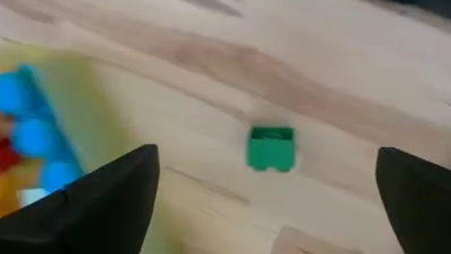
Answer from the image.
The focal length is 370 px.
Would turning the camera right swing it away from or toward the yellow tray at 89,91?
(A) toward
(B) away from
(B) away from

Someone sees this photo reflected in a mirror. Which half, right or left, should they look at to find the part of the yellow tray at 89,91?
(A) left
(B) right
(B) right

